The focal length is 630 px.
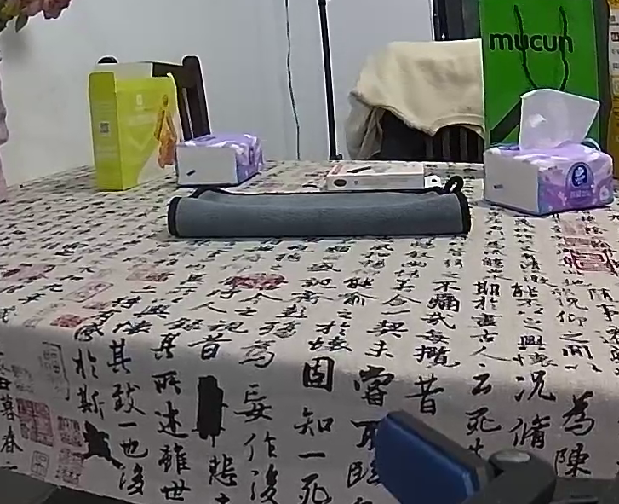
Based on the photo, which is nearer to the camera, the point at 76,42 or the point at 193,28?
the point at 76,42

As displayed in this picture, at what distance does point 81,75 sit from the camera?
1273mm

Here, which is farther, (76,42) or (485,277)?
(76,42)

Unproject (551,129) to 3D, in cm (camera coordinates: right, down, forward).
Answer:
(29.2, -14.2, 70.5)

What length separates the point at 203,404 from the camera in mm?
374

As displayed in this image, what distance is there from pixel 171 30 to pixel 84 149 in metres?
0.512

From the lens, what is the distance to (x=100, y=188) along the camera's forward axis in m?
0.957

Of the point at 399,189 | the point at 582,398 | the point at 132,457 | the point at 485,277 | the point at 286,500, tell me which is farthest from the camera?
the point at 399,189

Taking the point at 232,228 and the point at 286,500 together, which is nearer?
the point at 286,500

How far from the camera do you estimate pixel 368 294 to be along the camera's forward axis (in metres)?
0.450

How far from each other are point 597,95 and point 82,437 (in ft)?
2.675

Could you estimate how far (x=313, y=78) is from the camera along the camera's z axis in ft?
7.167

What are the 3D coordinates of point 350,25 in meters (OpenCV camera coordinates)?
(0.173, -0.819, 2.214)

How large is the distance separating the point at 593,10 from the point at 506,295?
61.1 cm

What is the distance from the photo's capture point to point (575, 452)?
1.023 feet

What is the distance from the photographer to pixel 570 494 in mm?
87

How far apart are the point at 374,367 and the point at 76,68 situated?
3.776 feet

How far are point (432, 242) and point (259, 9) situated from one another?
179.2cm

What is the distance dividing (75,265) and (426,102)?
1.392 metres

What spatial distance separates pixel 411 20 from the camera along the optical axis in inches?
87.34

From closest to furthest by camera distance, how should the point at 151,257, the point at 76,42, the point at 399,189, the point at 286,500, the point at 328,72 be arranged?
the point at 286,500, the point at 151,257, the point at 399,189, the point at 76,42, the point at 328,72

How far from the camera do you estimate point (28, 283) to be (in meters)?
0.503

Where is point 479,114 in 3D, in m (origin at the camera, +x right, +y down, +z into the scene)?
(0.491, -0.380, 1.720)
